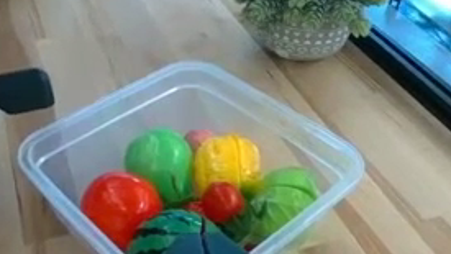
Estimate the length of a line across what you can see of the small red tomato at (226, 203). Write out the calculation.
Actual size ~ 2.6 cm
Edge pixels: (202, 203), (243, 203)
Apparent size = 243 - 202 = 41 px
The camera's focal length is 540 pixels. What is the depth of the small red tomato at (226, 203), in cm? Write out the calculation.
Distance = focal length * actual size / apparent size = 540 * 2.6 / 41 = 34.2 cm
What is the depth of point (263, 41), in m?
0.53
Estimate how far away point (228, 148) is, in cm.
36.7
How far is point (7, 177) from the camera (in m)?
0.42
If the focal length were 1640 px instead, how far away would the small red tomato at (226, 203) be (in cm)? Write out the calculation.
Distance = focal length * actual size / apparent size = 1640 * 2.6 / 41 = 104.0 cm
